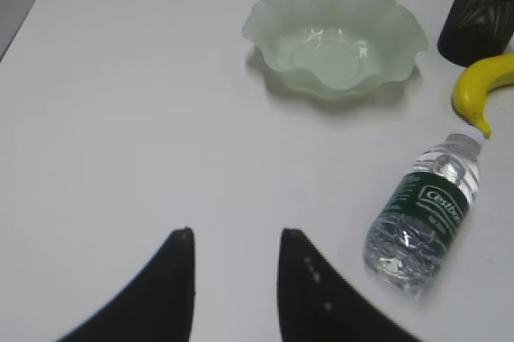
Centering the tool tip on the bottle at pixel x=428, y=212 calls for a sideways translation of 15.6 cm right.
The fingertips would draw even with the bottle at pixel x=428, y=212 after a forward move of 20.7 cm.
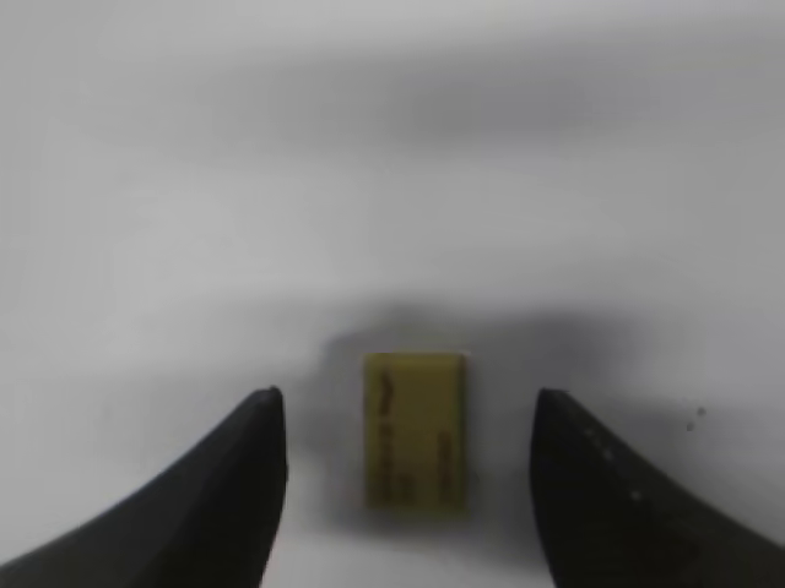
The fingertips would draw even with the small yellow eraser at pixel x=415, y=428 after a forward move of 0.8 cm.
